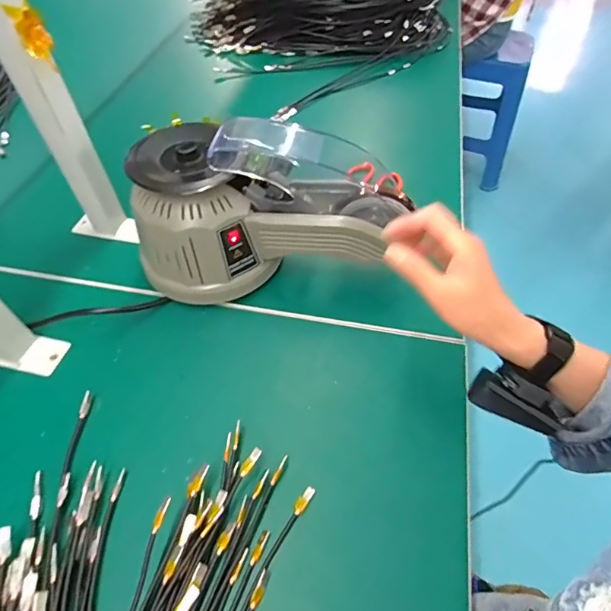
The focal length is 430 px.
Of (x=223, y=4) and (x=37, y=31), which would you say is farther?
(x=223, y=4)

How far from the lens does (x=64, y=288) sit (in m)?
0.512

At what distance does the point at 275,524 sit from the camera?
0.357 meters

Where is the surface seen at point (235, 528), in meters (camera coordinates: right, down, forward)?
(-0.055, 0.178, 0.351)

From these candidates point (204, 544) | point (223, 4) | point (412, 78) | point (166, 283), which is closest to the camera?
point (204, 544)

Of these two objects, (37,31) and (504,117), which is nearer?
(37,31)

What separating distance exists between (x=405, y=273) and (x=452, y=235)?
48 mm

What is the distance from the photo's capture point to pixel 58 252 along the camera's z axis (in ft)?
1.801

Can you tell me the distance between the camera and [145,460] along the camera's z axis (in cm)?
39.3

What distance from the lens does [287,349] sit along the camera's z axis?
45.5 centimetres

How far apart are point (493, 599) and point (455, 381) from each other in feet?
0.739

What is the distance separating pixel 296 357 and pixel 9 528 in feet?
0.889

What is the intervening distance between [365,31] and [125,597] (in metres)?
0.983

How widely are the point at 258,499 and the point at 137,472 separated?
112 mm

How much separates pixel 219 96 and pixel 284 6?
247 mm

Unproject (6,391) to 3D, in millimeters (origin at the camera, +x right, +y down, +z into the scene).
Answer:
(-291, 84, 433)

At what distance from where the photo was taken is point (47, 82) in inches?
15.93

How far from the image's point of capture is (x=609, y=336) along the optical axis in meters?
2.082

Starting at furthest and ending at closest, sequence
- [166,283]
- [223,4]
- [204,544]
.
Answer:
[223,4] > [166,283] > [204,544]

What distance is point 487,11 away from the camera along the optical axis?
4.279ft

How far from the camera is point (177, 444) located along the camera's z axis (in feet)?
1.316

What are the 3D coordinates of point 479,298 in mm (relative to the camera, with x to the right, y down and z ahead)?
(134, -6, 323)

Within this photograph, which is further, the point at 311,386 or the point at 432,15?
the point at 432,15
